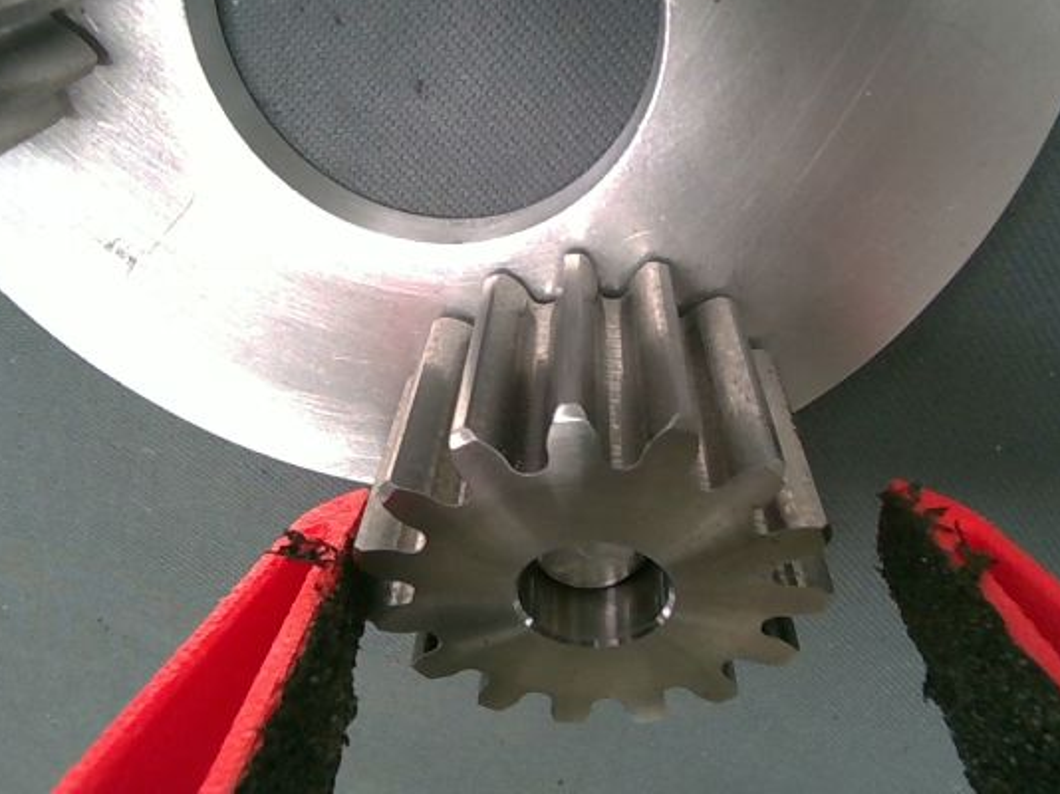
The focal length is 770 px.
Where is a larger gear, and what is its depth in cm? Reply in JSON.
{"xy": [598, 497], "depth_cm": 7.2}
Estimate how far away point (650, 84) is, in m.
0.086
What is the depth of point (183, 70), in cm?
8.3
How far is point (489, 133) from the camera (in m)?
0.092
